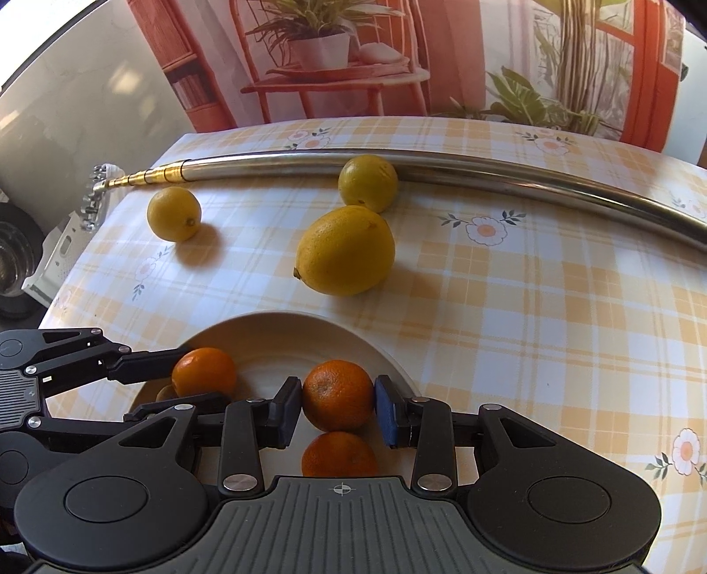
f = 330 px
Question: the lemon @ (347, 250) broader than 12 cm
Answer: Nope

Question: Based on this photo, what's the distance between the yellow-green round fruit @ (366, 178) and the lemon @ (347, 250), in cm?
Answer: 7.9 cm

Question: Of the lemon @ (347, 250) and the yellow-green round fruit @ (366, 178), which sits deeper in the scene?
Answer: The yellow-green round fruit

